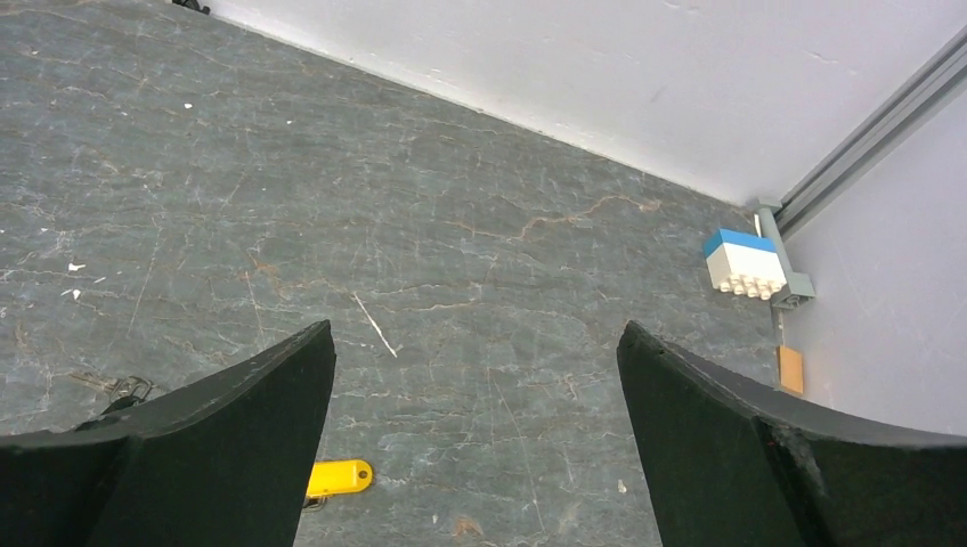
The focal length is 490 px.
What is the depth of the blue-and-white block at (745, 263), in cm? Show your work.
True size ~ 6.7 cm
Edge pixels: (739, 294), (751, 234)
Size in pixels = sqrt((751 - 739)**2 + (294 - 234)**2) = 61 px
Distance from the camera = focal length * true size / size in pixels = 490 * 6.7 / 61 = 53.8 cm
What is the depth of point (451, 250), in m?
0.46
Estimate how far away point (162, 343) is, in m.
0.36
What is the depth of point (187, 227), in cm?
41.5
